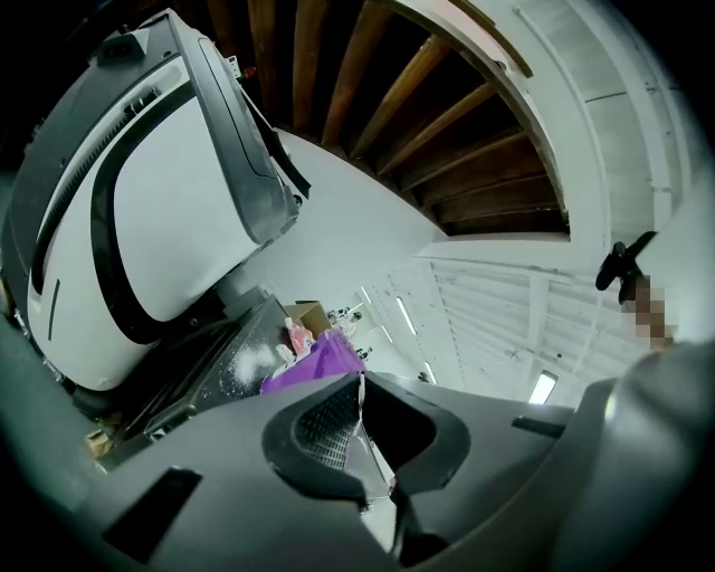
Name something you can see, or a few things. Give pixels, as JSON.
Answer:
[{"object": "thin pale strip", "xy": [362, 393]}]

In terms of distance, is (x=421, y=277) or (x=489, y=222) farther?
(x=421, y=277)

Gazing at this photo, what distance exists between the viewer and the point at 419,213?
164.4 centimetres

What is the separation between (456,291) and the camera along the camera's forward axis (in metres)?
2.387

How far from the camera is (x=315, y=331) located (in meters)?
1.144

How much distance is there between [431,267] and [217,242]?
9.358ft

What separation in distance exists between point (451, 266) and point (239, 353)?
2.525 metres

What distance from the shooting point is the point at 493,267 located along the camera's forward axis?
1.323 meters

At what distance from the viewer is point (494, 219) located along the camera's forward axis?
3.978 feet

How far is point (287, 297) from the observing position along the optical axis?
4.892 feet

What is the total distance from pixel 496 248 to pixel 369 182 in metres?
1.285

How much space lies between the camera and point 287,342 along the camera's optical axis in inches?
18.98

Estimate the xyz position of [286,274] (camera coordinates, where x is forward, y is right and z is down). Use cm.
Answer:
(143.0, -63.3, -13.5)

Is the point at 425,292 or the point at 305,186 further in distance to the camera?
the point at 425,292

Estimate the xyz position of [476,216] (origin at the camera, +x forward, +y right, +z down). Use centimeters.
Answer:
(122.9, 103.9, -64.3)

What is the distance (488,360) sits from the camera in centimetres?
236.3

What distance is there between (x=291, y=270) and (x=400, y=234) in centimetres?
113.0
